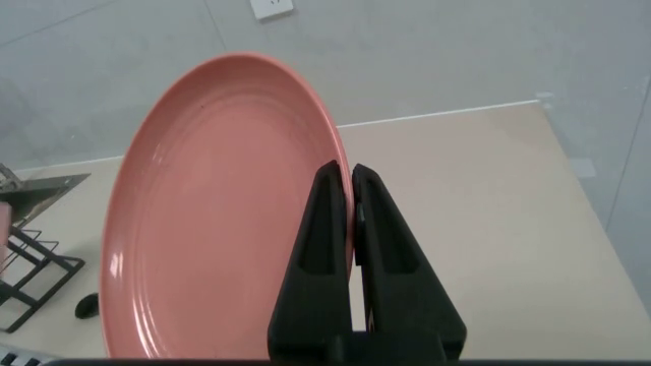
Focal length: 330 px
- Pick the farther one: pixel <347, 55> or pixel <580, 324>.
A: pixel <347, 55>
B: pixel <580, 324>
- A
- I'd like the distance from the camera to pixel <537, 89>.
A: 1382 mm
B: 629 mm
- B
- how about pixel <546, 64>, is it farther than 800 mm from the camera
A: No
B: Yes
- A
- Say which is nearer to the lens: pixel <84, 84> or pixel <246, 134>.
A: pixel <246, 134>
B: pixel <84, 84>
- A
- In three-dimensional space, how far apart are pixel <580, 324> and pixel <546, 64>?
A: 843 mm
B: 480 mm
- B
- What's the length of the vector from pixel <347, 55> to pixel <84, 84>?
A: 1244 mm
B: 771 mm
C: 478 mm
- B
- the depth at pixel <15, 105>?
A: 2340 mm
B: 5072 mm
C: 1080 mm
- C
